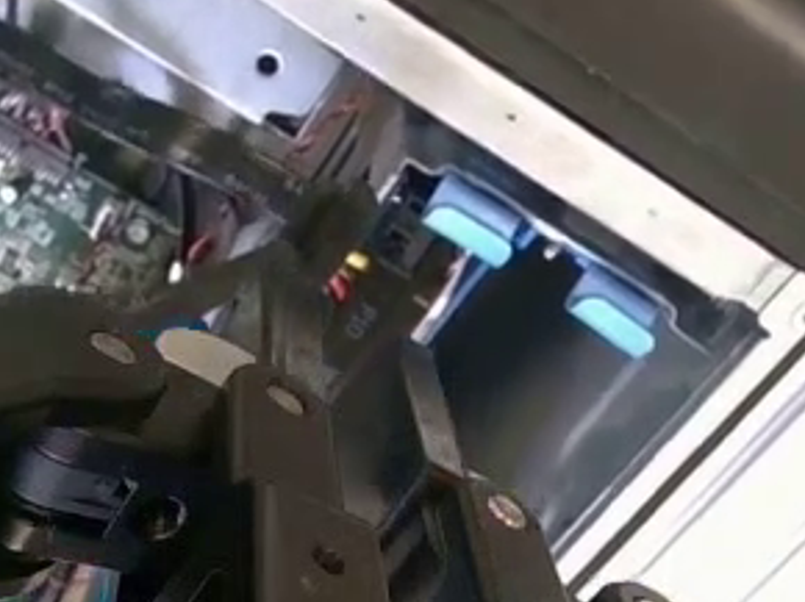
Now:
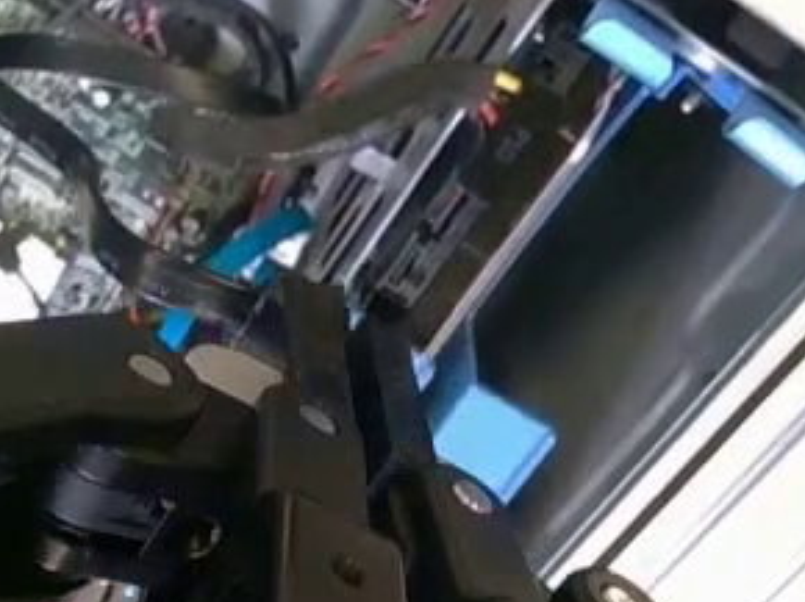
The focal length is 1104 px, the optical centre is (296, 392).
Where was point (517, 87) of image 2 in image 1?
[364, 264]
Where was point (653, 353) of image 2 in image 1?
[527, 481]
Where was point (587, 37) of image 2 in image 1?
[428, 219]
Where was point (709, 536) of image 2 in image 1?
hidden
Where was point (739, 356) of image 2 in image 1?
[592, 509]
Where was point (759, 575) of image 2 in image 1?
out of view
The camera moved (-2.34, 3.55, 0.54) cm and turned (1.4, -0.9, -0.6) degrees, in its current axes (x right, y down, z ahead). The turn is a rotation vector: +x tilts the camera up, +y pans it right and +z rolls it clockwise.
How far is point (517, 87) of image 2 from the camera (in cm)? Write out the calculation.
Match in image 1: (364, 264)
Lens distortion: small
Without the rotation = (364, 264) rotated by (-1.4, 0.9, 0.6) degrees = (382, 292)
Disparity in y = 292 − 87 = 205 px
Pixels from centre = 292 − 392 = -100 px
Depth = (focal length × move down − pixels from centre × move ahead) / disparity = (1104 × 3.55 − (-100) × 0.54) / 205 = (3919.2 − (-54)) / 205 = 3973.2 / 205 = 19.4 cm
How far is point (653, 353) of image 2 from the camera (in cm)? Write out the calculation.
Match in image 1: (527, 481)
Lens distortion: small
Without the rotation = (527, 481) rotated by (-1.4, 0.9, 0.6) degrees = (545, 511)
Disparity in y = 511 − 353 = 158 px
Pixels from centre = 511 − 392 = 119 px
Depth = (focal length × move down − pixels from centre × move ahead) / disparity = (1104 × 3.55 − 119 × 0.54) / 158 = (3919.2 − 64.26) / 158 = 3854.94 / 158 = 24.4 cm
